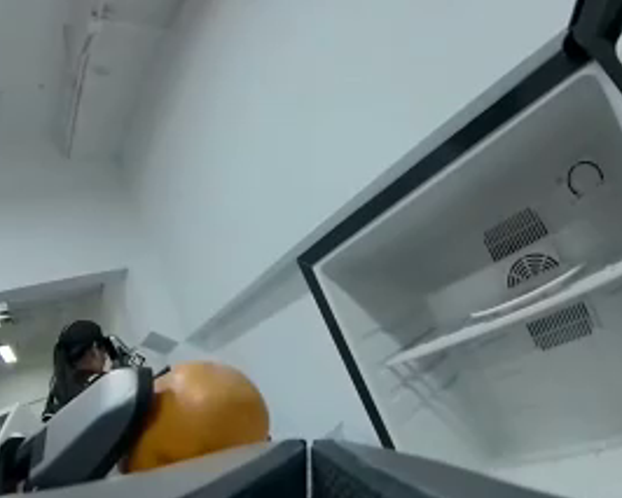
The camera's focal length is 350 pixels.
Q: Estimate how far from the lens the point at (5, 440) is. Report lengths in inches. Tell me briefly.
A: The point at (5, 440) is at a depth of 5.6 inches.
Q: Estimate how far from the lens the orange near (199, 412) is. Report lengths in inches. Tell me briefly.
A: The orange near (199, 412) is at a depth of 5.2 inches.
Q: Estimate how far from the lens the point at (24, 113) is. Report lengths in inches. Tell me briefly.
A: The point at (24, 113) is at a depth of 82.4 inches.
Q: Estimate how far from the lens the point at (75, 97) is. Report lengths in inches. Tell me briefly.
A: The point at (75, 97) is at a depth of 79.4 inches.
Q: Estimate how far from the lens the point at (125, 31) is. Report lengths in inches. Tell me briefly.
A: The point at (125, 31) is at a depth of 70.2 inches.
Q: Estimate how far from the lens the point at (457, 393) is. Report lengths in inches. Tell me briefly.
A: The point at (457, 393) is at a depth of 20.1 inches.
